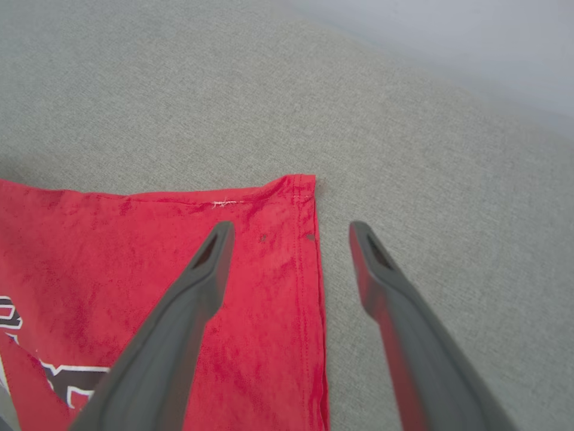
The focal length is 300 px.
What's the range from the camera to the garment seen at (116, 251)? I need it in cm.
24 centimeters
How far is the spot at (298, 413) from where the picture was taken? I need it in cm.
20 centimeters
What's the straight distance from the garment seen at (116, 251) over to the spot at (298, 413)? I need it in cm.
19 centimeters
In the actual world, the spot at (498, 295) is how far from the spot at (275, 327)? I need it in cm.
18 centimeters
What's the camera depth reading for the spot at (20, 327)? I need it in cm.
21 centimeters
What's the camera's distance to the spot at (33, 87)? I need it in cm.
31 centimeters
